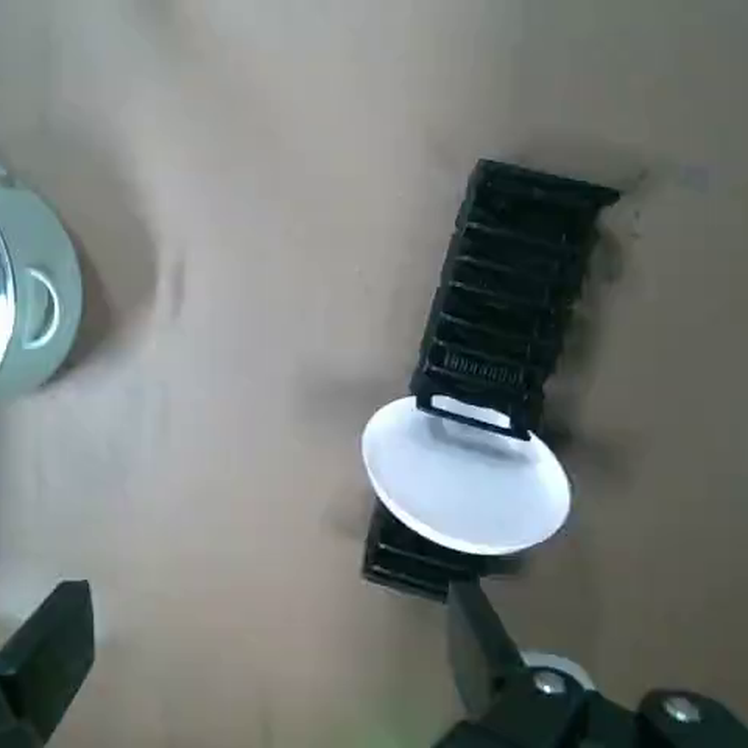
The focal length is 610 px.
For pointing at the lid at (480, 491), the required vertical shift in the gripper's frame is down.
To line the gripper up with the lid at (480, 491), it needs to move 16.0 centimetres right.
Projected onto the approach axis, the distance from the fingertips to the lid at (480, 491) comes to 36.8 centimetres.
